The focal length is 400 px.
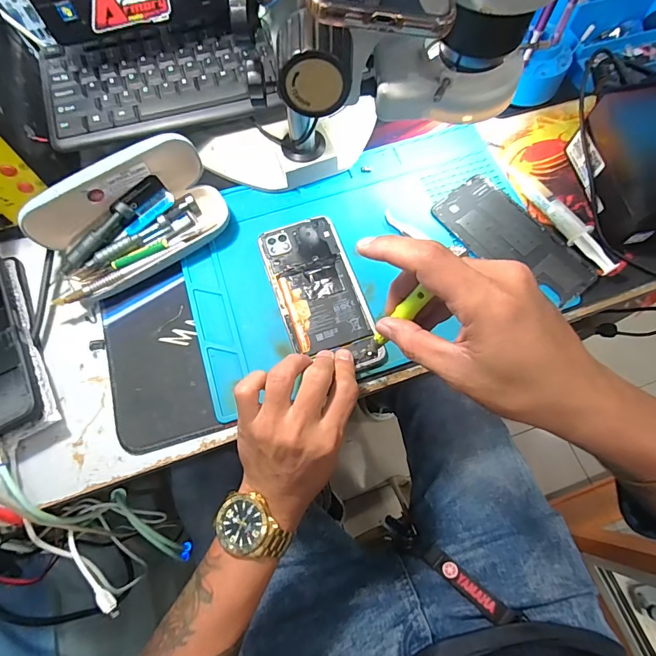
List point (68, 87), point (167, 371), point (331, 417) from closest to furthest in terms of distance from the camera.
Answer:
point (331, 417) < point (167, 371) < point (68, 87)

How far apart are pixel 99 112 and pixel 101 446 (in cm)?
30.9

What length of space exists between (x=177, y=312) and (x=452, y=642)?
394 millimetres

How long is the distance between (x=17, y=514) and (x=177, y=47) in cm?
44.5

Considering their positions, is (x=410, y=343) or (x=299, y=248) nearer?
(x=410, y=343)

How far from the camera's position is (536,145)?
43.1 centimetres

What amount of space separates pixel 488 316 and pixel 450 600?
0.360 meters

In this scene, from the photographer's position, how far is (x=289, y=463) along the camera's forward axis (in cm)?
29.8

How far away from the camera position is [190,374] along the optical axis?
1.143 feet

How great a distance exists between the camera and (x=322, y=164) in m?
0.406

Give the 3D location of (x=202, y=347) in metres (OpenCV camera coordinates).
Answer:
(-0.112, 0.018, 0.356)

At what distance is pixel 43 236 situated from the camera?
1.154 ft

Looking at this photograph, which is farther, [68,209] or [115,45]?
[115,45]

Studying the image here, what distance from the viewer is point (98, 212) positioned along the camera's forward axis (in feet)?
1.234

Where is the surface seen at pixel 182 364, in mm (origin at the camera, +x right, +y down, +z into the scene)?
(-128, 32, 352)

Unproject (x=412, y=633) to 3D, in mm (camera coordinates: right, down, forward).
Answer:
(82, 299, 390)

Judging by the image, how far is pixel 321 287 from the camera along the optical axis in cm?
36.5

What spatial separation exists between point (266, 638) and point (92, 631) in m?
0.188

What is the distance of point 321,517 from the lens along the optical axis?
0.539 m

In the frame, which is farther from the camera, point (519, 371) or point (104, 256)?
point (104, 256)

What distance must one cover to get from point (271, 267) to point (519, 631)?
15.84 inches

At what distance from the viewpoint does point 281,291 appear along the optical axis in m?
0.366

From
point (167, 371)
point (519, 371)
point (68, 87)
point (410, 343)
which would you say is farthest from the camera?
point (68, 87)
